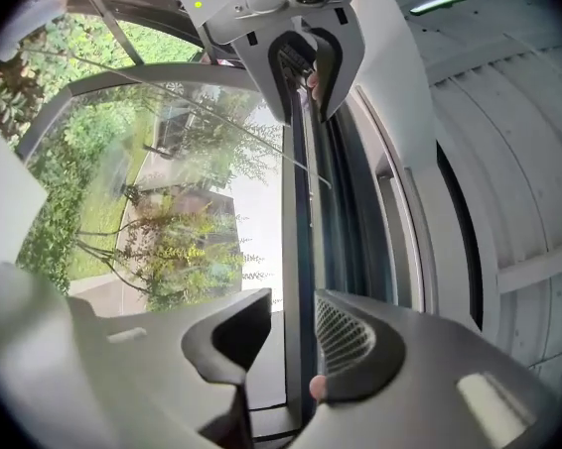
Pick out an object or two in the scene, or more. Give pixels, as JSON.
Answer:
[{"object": "bar", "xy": [295, 230]}]

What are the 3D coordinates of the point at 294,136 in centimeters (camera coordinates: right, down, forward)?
(2.1, -15.1, 23.2)

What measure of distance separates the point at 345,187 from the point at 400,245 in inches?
28.17

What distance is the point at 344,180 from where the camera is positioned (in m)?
0.16

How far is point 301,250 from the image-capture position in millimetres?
180

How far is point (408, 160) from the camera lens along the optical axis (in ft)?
1.84

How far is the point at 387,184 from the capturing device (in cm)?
71.9

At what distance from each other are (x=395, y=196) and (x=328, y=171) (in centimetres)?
76.3

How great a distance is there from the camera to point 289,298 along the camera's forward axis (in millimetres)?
180

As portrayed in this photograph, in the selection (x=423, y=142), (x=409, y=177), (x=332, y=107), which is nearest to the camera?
(x=332, y=107)

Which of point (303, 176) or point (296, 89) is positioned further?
point (296, 89)

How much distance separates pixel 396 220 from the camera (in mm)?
660

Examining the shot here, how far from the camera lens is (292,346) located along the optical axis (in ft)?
0.53

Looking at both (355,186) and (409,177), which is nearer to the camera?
(355,186)

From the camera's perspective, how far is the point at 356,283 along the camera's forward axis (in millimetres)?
134

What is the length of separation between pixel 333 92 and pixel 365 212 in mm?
126

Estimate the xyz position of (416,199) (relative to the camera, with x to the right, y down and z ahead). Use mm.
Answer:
(661, -115, 571)

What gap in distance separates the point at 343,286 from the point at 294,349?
0.352 feet
